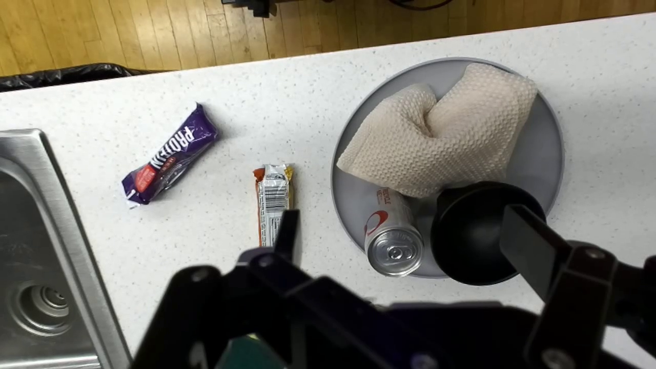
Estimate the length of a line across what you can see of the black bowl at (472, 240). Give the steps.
True span ≈ 11.9 cm
Opposite edges: (474, 285), (497, 182)
Span in the image = √((497 − 474)² + (285 − 182)²) = 106 px
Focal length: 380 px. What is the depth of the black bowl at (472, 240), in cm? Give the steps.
Distance = focal length × true span ÷ span in the image = 380 × 11.9 ÷ 106 = 42.7 cm
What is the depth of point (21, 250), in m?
0.482
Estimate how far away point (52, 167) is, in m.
0.439
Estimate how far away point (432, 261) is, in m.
0.475
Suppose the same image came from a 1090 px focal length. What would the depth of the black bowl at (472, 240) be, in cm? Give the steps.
Distance = focal length × true span ÷ span in the image = 1090 × 11.9 ÷ 106 = 122.4 cm
